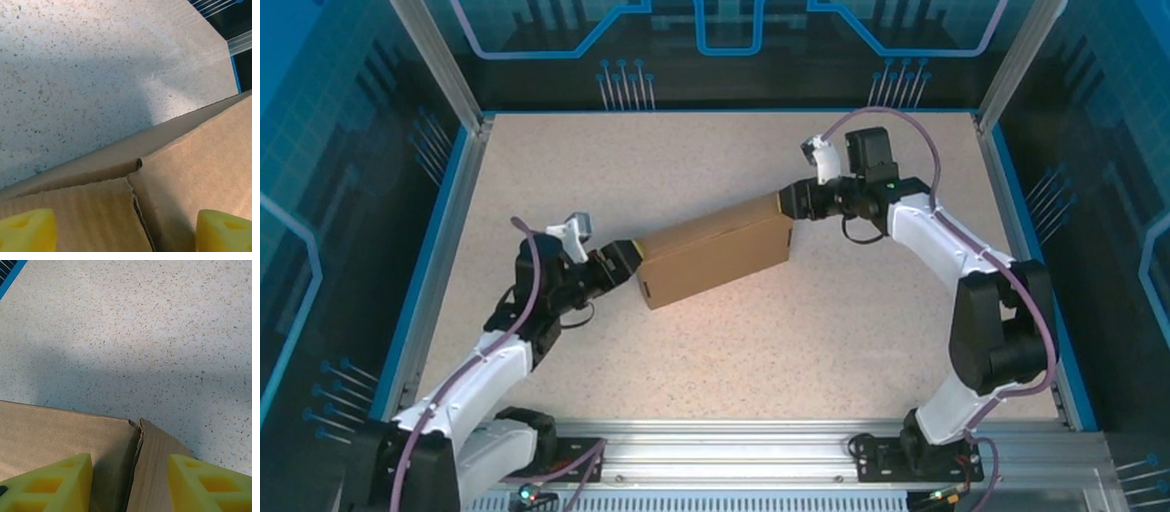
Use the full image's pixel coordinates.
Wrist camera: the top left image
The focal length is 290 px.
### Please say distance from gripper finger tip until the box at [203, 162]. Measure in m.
0.056

